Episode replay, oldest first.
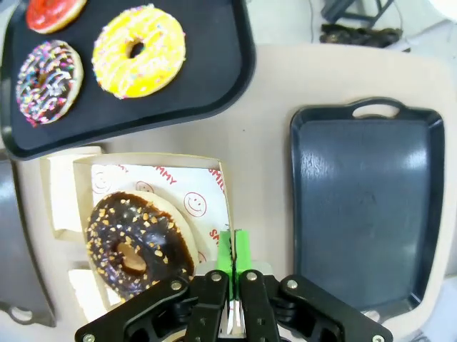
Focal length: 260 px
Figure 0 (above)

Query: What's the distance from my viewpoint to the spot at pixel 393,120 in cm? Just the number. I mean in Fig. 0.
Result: 35.2
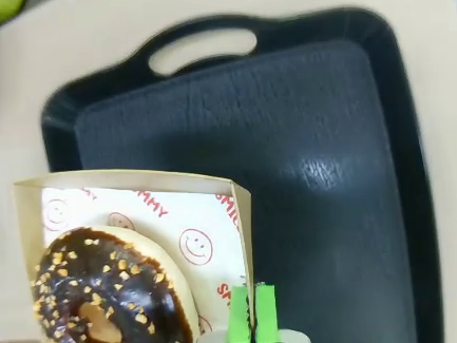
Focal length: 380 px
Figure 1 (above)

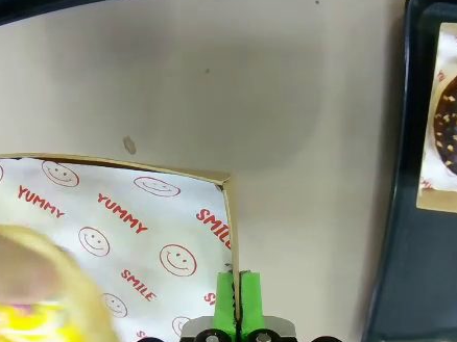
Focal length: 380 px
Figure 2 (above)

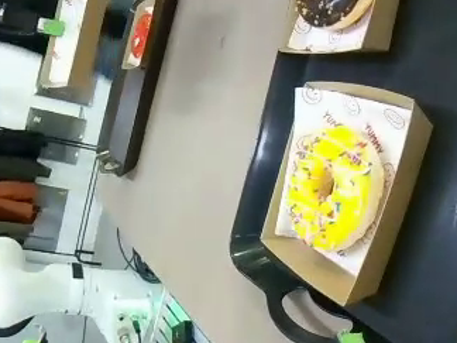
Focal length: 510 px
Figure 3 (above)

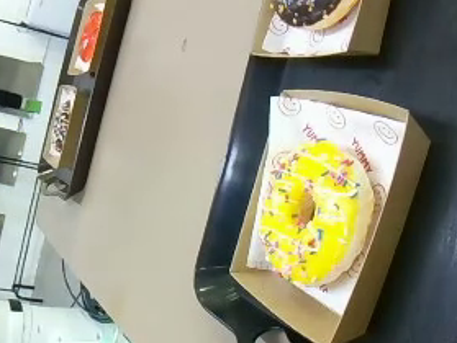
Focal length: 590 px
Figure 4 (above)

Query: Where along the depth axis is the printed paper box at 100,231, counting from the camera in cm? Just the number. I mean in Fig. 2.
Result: 16.1
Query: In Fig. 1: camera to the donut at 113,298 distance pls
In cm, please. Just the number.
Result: 15.8
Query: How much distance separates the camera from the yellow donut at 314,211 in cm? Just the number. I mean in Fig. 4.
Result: 37.6
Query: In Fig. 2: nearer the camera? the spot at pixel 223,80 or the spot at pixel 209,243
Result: spot at pixel 209,243
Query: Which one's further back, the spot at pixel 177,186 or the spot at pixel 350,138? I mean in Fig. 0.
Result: spot at pixel 350,138
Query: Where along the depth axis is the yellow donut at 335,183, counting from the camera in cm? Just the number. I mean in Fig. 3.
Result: 37.3
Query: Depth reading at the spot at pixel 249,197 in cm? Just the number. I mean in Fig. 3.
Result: 50.7
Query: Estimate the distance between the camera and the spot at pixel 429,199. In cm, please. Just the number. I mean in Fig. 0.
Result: 36.6
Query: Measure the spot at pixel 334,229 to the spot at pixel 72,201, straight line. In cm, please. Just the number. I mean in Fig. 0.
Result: 43.0
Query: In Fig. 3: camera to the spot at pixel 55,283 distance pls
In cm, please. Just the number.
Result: 103.6
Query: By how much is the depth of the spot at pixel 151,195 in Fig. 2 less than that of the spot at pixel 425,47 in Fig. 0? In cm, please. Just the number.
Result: 82.0
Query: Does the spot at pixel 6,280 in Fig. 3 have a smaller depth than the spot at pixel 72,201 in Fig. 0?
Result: no
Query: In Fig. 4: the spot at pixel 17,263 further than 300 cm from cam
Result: yes
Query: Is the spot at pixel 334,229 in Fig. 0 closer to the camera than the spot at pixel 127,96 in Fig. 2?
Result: no
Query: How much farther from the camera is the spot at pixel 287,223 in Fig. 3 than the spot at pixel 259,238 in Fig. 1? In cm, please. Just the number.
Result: 12.8
